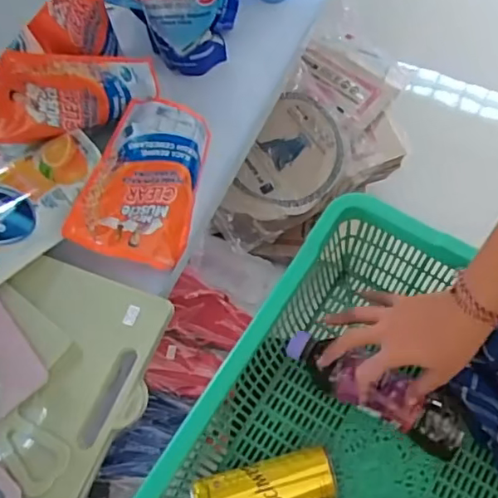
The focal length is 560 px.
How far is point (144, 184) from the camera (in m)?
0.63
